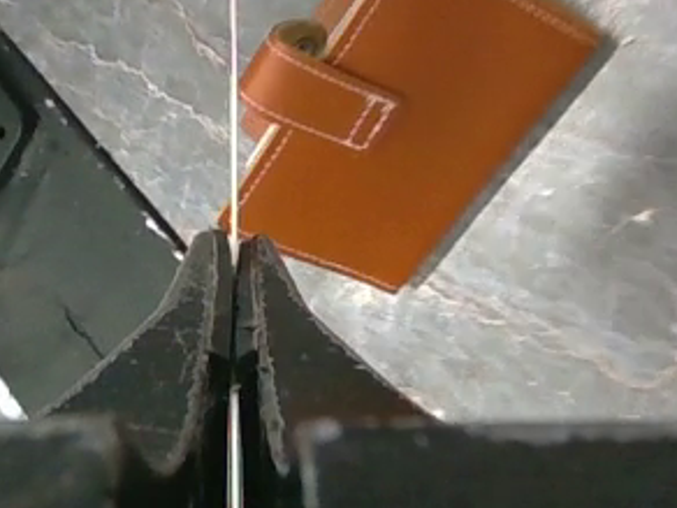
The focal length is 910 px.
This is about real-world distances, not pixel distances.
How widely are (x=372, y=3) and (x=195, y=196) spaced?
135 millimetres

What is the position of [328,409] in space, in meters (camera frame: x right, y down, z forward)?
(-0.001, 0.014, 0.083)

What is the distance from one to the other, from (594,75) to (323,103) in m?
0.085

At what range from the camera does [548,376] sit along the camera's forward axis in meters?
0.293

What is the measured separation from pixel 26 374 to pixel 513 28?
0.862 ft

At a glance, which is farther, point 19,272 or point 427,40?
point 19,272

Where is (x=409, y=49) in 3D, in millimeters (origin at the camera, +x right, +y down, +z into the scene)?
(19, -57, 251)

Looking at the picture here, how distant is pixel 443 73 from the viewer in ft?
0.848

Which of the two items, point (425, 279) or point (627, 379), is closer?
point (627, 379)

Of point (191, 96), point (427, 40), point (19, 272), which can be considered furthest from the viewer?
point (19, 272)

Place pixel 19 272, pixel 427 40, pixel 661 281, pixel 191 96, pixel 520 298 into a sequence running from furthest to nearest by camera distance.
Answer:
1. pixel 19 272
2. pixel 191 96
3. pixel 520 298
4. pixel 661 281
5. pixel 427 40

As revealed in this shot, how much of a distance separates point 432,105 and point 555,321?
7.8 centimetres

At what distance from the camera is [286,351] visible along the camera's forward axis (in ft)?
0.321

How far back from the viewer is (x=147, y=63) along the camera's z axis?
13.97 inches

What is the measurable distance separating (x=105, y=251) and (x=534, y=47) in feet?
0.648

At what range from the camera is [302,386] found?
0.290ft

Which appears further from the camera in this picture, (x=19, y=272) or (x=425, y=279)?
(x=19, y=272)

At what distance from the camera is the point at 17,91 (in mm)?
388

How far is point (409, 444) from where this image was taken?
0.116 feet

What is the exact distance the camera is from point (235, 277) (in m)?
0.125

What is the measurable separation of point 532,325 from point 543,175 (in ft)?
0.154

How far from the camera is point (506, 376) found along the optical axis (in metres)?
0.299

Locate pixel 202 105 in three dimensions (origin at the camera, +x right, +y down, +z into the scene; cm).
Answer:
(-5.2, -5.7, 34.4)
